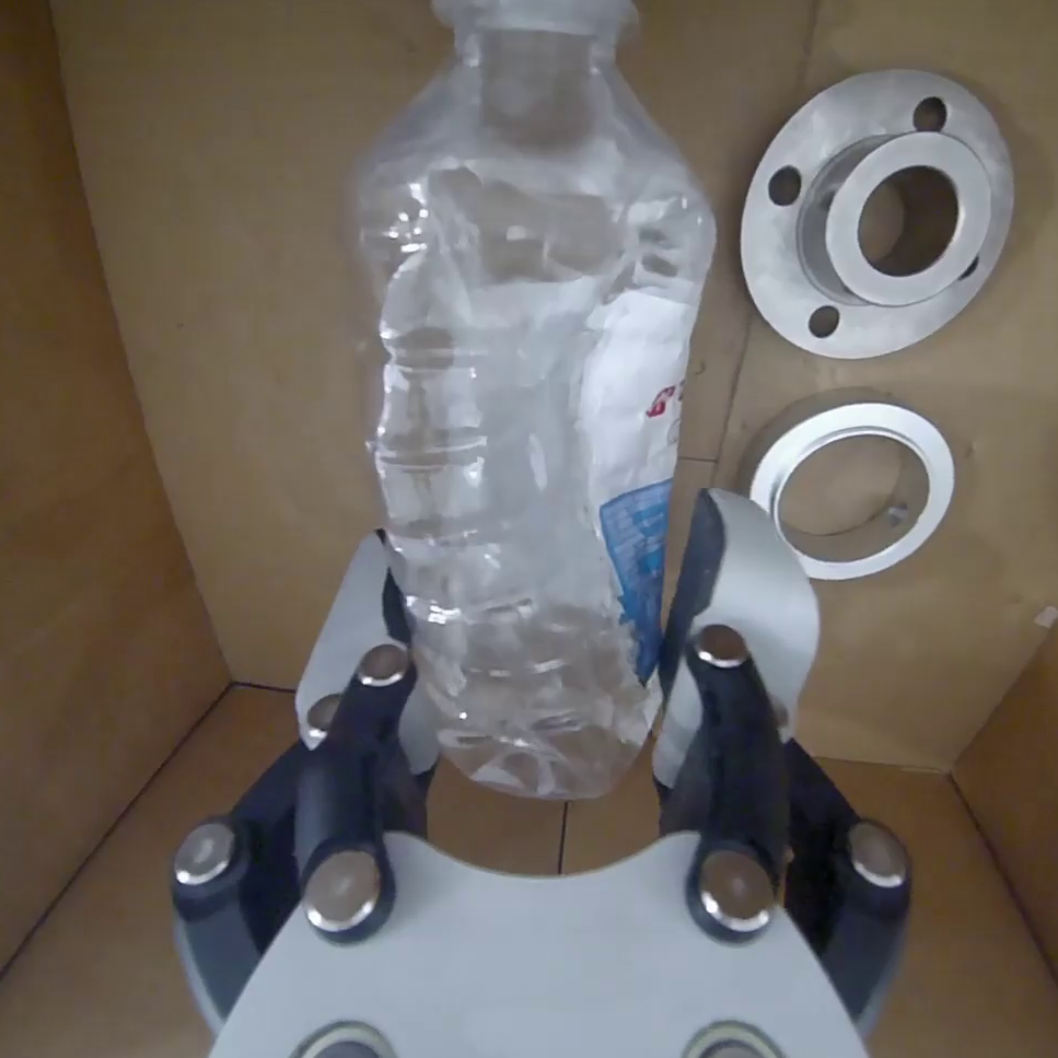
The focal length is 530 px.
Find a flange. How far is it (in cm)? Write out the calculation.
Pixel: (875, 214)
Opposite edges: (769, 321), (982, 107)
Span in the image = √((982 - 769)² + (321 - 107)²) = 302 px
Real span ≈ 6.1 cm
Distance from the camera = focal length · real span / span in the image = 530 · 6.1 / 302 = 10.7 cm
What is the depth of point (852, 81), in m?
0.099
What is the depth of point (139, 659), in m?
0.167
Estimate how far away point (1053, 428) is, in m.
0.130
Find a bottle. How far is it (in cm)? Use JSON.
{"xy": [535, 239], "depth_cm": 7.1}
